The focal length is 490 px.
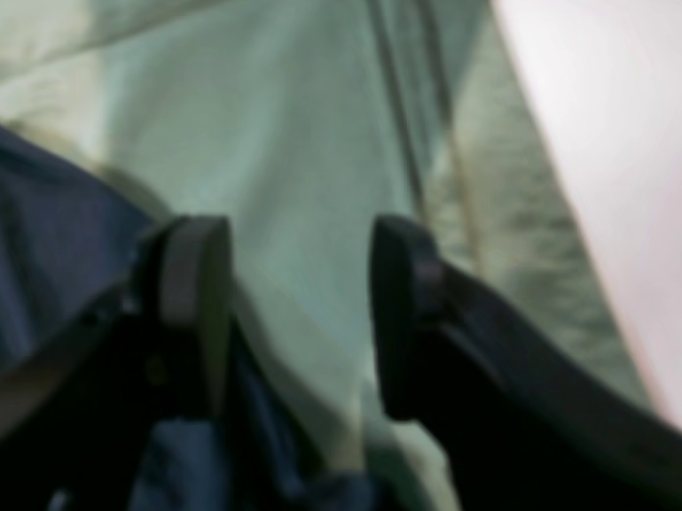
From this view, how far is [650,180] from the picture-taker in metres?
0.17

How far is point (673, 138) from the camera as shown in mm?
174

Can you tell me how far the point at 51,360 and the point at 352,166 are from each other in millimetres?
142

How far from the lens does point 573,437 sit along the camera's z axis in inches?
2.25

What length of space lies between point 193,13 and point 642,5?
0.18 meters

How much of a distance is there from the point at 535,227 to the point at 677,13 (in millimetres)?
90

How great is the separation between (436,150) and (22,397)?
0.16 metres

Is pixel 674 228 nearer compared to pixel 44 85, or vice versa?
pixel 674 228

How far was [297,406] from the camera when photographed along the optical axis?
174 mm

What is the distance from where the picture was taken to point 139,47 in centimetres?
22.6

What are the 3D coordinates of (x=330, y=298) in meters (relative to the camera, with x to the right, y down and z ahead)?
(-0.004, 0.016, 0.182)

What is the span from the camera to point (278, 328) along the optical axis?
18.2 centimetres

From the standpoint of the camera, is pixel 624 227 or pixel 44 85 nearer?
pixel 624 227

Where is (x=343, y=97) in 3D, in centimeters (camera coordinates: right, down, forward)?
(0.0, -6.3, 19.9)

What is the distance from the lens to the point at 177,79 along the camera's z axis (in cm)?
21.7

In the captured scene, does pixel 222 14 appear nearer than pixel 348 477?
No

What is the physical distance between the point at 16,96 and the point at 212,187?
0.414 ft

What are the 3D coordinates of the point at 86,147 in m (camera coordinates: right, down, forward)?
(-0.118, -0.050, 0.218)

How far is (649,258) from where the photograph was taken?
166mm

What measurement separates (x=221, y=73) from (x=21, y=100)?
0.11m

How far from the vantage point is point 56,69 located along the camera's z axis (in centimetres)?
23.3
